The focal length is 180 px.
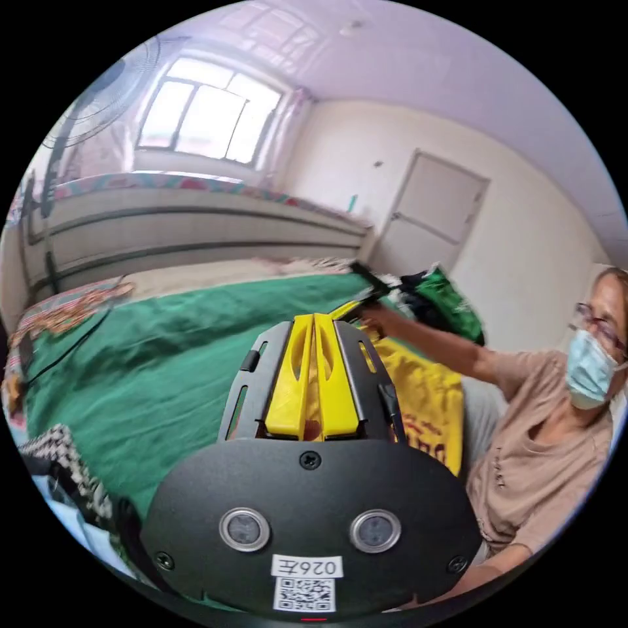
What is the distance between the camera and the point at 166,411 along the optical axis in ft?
0.72

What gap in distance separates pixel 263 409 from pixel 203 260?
128.7 cm

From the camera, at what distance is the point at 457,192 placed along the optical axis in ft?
5.54

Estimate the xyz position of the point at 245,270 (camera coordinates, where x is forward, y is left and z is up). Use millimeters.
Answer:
(703, 287, 202)

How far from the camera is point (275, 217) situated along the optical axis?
1289 millimetres

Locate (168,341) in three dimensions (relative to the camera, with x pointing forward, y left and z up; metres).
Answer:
(0.319, 0.317, -0.046)

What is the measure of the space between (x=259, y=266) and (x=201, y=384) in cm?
60.8

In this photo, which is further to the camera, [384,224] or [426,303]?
[384,224]

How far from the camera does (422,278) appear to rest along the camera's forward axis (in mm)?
875

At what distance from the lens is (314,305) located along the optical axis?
639mm

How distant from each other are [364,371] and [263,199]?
1.40 meters

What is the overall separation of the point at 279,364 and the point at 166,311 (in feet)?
1.46

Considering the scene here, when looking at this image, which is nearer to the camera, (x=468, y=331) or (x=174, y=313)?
(x=174, y=313)

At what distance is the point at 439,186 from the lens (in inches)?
70.87

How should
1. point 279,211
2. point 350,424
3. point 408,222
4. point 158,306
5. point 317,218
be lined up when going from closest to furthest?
point 350,424 < point 158,306 < point 279,211 < point 317,218 < point 408,222

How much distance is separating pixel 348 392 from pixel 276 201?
1.48m

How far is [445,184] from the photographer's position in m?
1.74

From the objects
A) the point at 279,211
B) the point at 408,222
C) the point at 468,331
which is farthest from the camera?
the point at 408,222

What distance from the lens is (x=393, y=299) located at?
3.149ft

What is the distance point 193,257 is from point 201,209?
1.009 ft

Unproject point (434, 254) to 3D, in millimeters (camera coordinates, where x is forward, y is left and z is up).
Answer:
(2168, -1647, 911)

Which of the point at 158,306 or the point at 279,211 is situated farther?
the point at 279,211

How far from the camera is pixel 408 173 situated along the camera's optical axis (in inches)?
77.00
